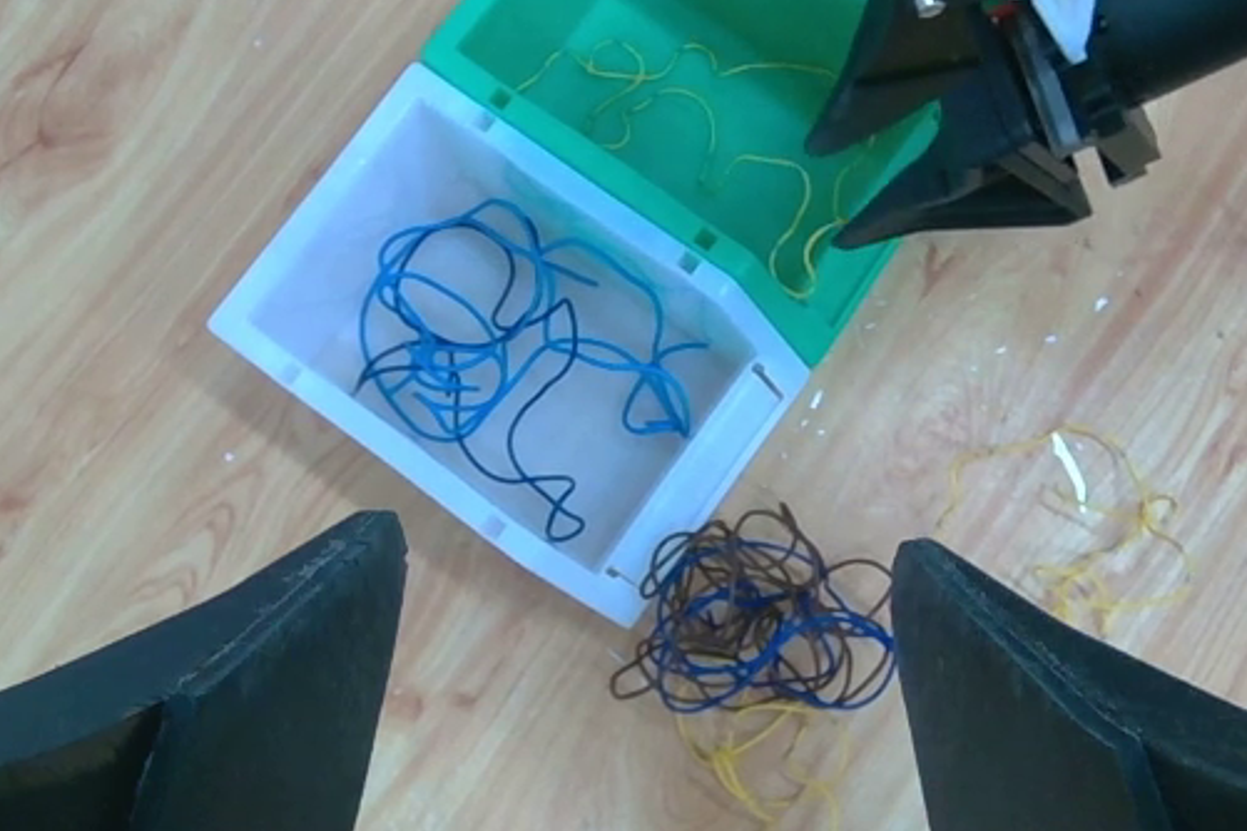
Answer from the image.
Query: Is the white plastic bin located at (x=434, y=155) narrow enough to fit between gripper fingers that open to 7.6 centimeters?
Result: no
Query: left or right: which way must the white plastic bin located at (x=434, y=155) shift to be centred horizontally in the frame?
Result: right
